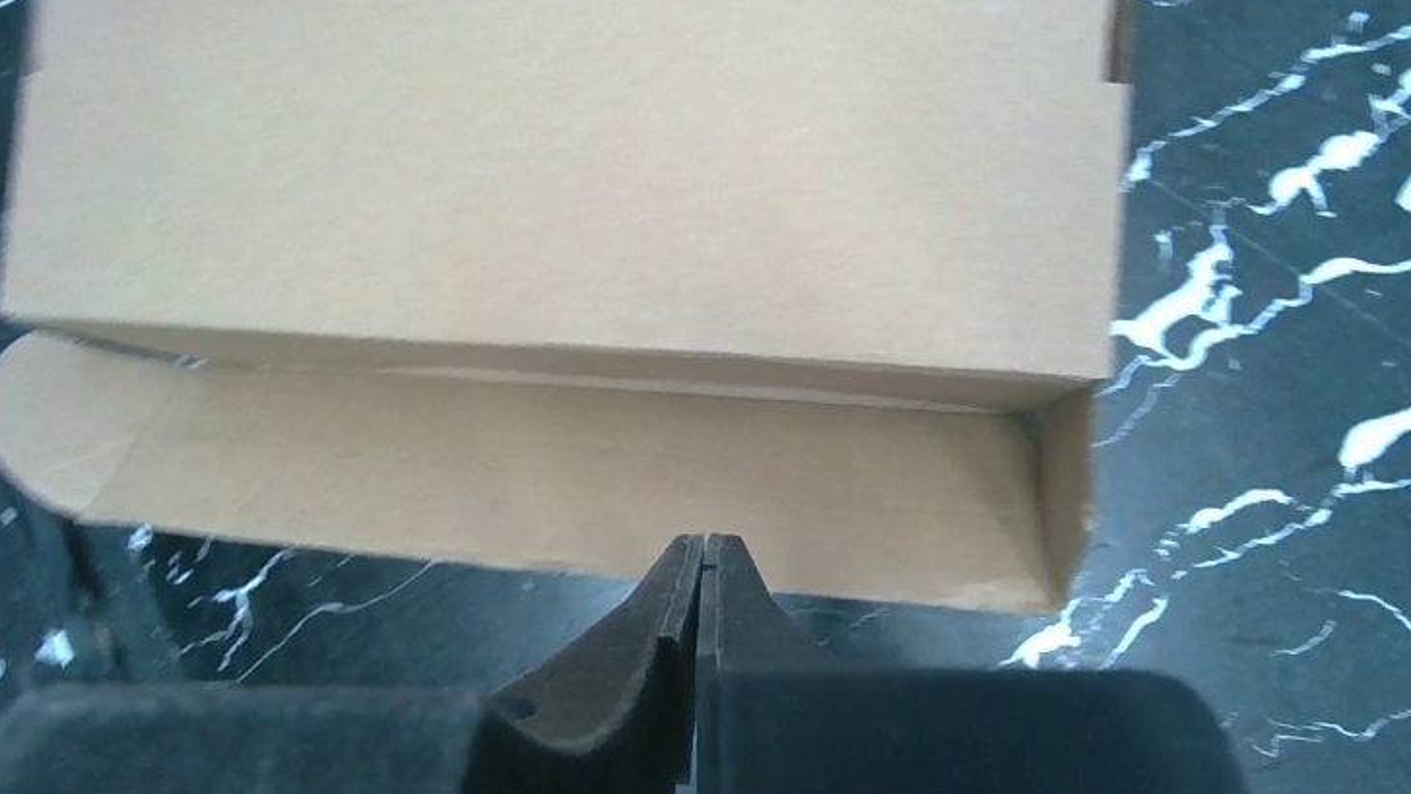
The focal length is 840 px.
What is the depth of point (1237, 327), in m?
0.221
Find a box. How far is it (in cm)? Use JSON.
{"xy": [625, 255], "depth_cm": 18.1}
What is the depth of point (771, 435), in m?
0.220
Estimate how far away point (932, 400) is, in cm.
20.8
